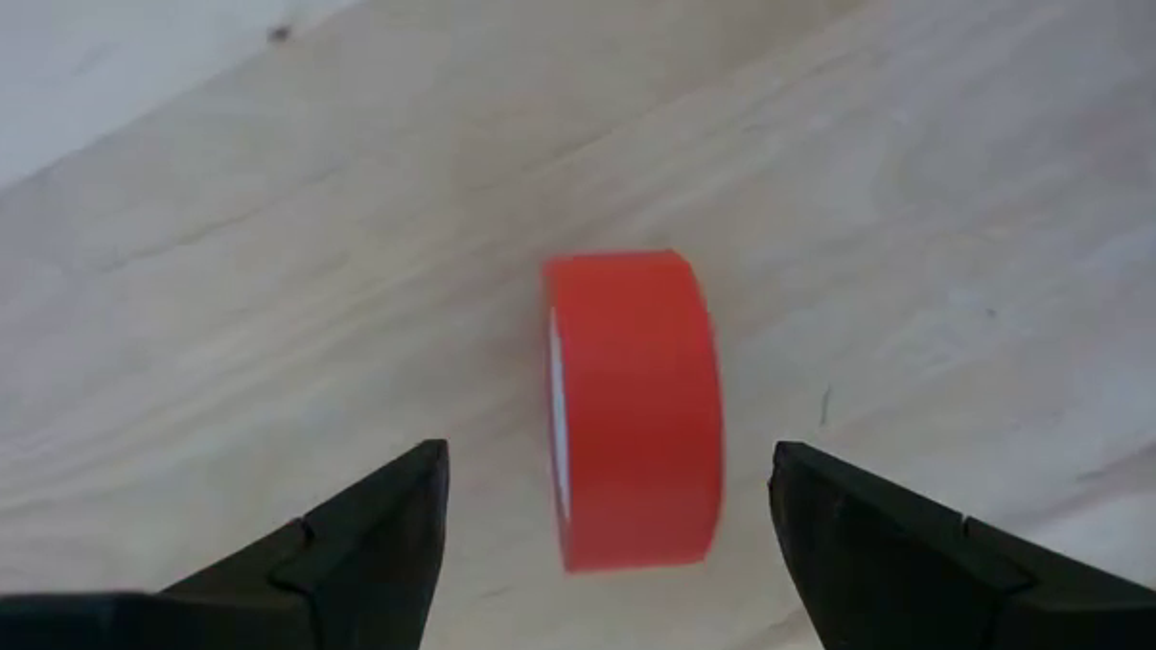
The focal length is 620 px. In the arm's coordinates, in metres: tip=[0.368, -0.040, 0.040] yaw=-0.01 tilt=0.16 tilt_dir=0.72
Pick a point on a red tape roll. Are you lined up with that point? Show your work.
Red tape roll: at (633, 407)
Going straight down, the gripper lands at: (605, 460)
Offset right in the image ~ 0.002 m
Offset up in the image ~ 0.013 m
Image right, in the arm's axes = (cos(yaw), sin(yaw)) = (cos(-0.01), sin(-0.01)) = (1.000, -0.010)
Image up, in the arm's axes = (-sin(yaw), cos(yaw)) = (0.010, 1.000)
Move = offset right * image right + offset up * image up = 0.002 * (1.000, -0.010) + 0.013 * (0.010, 1.000) = (0.002, 0.013) m
New position = tip + move = (0.368, -0.040) + (0.002, 0.013) = (0.370, -0.027) m
Length of the move = sqrt(0.002**2 + 0.013**2) = 0.013 m
Lined up (within 0.02 m)? 0.013 < 0.02, so yes
